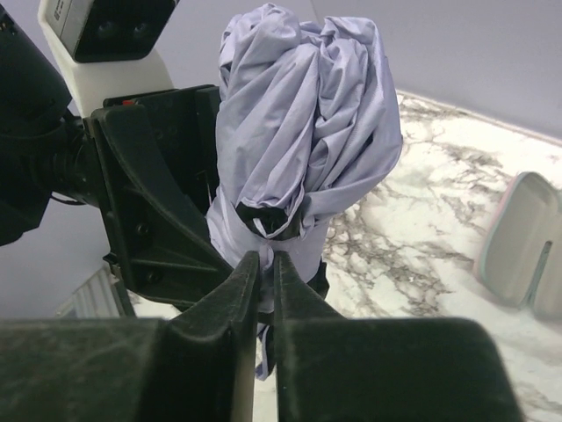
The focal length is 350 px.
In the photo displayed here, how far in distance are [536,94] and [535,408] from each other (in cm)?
42.4

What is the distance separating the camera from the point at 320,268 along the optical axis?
0.578 feet

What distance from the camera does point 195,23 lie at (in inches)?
25.64

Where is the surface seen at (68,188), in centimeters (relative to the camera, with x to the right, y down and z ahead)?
(-13.6, -1.5, 21.6)

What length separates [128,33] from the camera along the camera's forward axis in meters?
0.155

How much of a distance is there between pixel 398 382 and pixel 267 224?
10.8 cm

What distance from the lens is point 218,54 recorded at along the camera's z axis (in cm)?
70.4

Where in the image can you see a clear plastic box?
(527, 243)

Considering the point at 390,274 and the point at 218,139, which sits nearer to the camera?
the point at 218,139

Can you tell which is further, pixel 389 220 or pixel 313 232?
pixel 389 220

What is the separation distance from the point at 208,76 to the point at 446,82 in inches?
18.32

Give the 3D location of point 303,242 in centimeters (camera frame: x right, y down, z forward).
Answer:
(0.9, 1.3, 15.0)

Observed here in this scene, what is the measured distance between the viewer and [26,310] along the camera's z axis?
29.42 inches

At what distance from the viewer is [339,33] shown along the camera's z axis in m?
0.127

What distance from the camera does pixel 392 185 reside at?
59.9cm

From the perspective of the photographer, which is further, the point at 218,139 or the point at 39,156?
the point at 39,156

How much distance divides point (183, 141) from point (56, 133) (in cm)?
8.2

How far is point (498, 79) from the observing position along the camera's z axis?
537 millimetres
